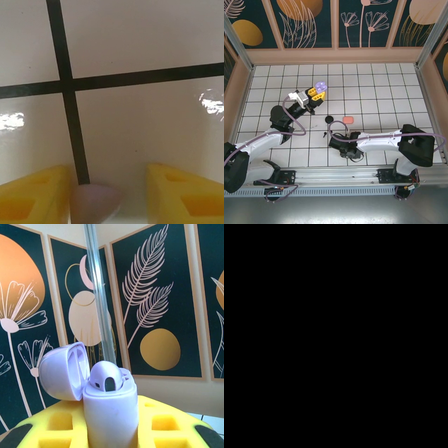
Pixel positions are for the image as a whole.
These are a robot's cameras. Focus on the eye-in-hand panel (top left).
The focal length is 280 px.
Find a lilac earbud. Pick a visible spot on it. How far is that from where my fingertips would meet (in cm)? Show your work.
Where the fingertips would meet: at (107, 178), depth ≈ 9.3 cm
Lilac earbud: at (95, 200), depth ≈ 9.1 cm
Forward = object depth − fingertip depth = 9.1 − 9.3 = -0.2 cm
Right of the fingertips ≈ -0.4 cm
Down from the fingertips ≈ 0.7 cm
Distance = √(forward² + right² + down²) = √((-0.2)² + (-0.4)² + 0.7²) = 0.8 cm
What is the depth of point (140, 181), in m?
0.09
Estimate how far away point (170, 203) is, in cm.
6.4
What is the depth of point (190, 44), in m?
0.08
